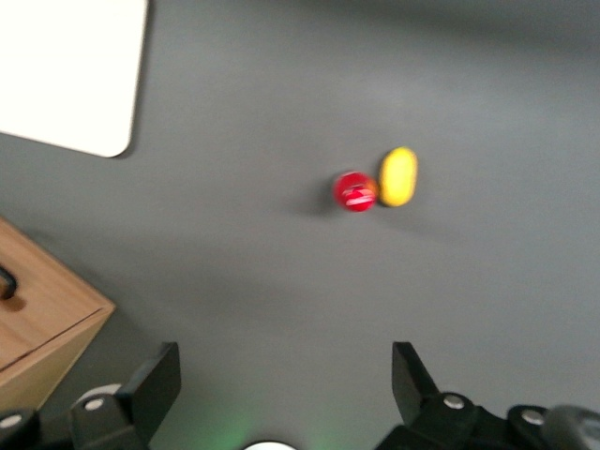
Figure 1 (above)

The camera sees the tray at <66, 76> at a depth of 55 centimeters.
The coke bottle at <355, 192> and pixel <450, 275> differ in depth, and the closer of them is the coke bottle at <355, 192>.
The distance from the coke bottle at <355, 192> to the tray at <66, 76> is 49 centimeters.
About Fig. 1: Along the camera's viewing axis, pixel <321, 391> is 64 centimeters out.
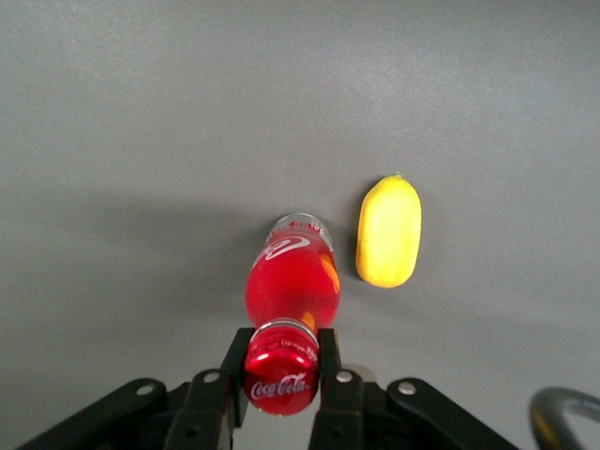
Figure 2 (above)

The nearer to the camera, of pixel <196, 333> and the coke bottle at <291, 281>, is the coke bottle at <291, 281>.
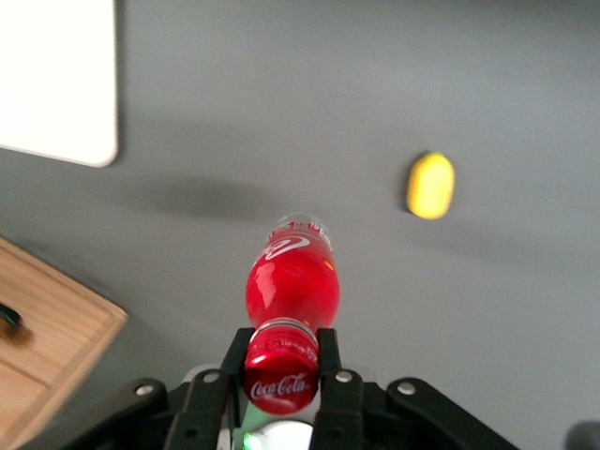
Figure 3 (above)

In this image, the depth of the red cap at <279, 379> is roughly 12 centimeters.
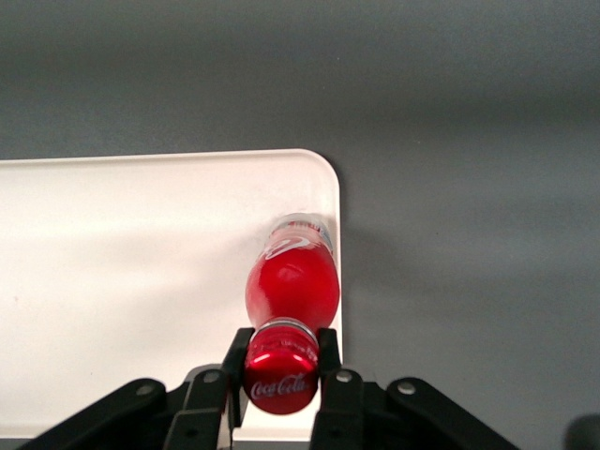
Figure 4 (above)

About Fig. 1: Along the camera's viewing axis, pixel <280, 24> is 53 centimeters out.
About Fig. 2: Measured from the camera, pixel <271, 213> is 30 centimeters away.
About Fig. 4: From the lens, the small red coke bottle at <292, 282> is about 17 centimeters away.
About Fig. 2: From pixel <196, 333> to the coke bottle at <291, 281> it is 19 centimeters.
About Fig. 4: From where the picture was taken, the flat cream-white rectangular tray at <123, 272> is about 33 centimeters away.
